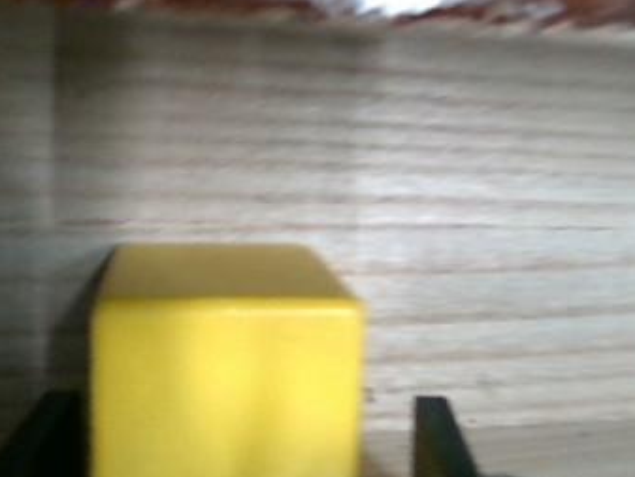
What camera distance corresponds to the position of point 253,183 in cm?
18.0

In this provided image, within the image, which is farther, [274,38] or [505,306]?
[505,306]

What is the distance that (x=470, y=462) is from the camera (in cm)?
13.0

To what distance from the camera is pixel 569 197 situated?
19.9cm

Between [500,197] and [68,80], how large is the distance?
0.371 feet

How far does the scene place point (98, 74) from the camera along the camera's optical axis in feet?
0.546

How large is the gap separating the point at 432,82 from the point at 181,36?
0.210ft

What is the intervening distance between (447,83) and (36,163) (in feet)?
0.338

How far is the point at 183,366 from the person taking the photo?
127mm

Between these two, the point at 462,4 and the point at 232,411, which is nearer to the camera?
the point at 462,4

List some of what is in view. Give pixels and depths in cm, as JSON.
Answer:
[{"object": "glossy box", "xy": [227, 432], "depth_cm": 13.0}, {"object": "yellow block", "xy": [225, 394], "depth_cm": 12.9}]

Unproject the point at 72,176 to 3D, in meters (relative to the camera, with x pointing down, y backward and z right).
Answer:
(-0.015, -0.170, -0.058)

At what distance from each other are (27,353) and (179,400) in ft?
0.218

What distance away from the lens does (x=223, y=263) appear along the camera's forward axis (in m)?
0.158

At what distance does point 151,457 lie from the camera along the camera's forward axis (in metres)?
0.128

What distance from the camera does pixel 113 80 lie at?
0.549 feet

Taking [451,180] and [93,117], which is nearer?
[93,117]

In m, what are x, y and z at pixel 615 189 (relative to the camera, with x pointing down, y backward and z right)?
(-0.014, -0.201, 0.082)
